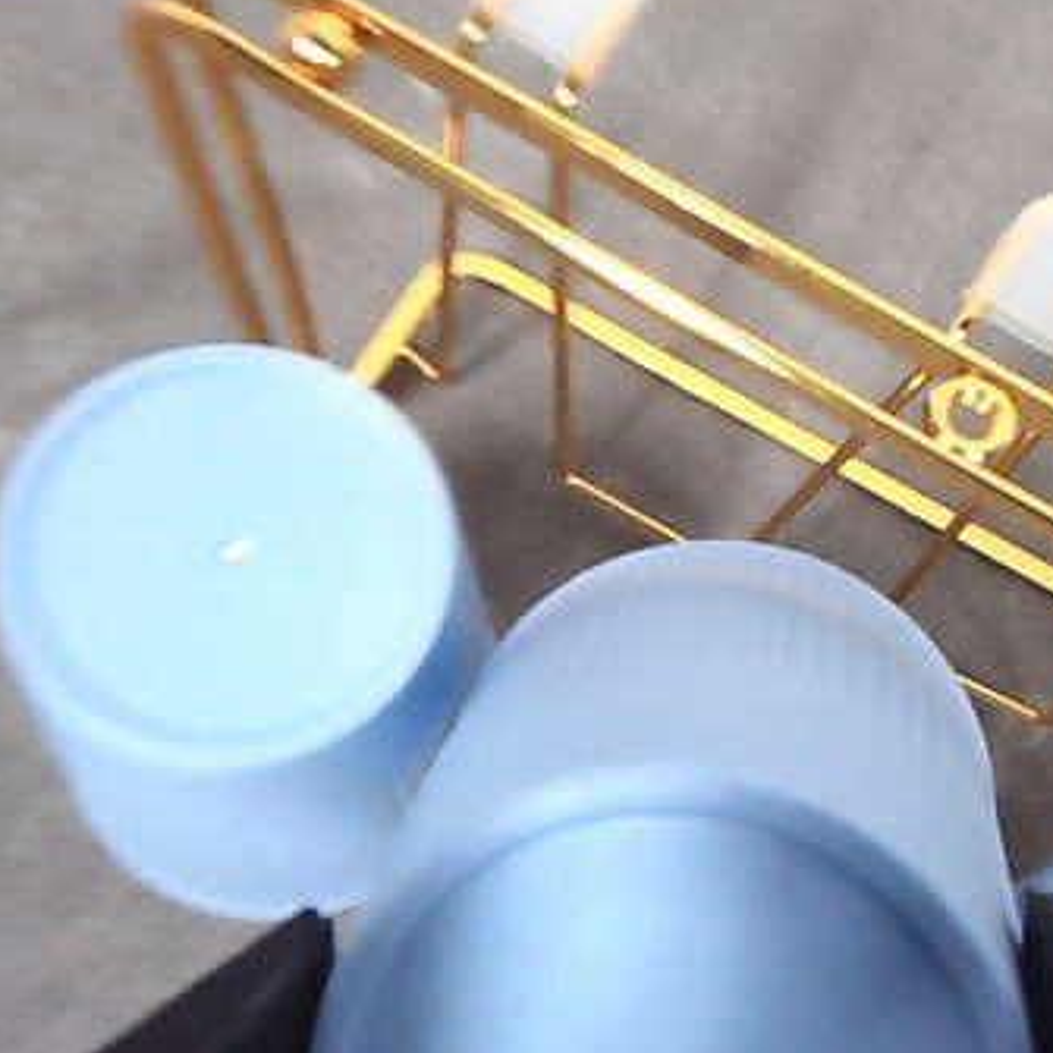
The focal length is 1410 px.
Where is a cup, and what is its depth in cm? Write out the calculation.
Pixel: (237, 608)
Edges: (41, 730), (456, 529)
Span in the image = √((456 − 41)² + (730 − 529)²) = 461 px
Actual span ≈ 5.7 cm
Depth = focal length × actual span ÷ span in the image = 1410 × 5.7 ÷ 461 = 17.4 cm
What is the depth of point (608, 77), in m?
0.363
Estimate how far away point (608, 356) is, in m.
0.348
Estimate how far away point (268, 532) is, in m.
0.180
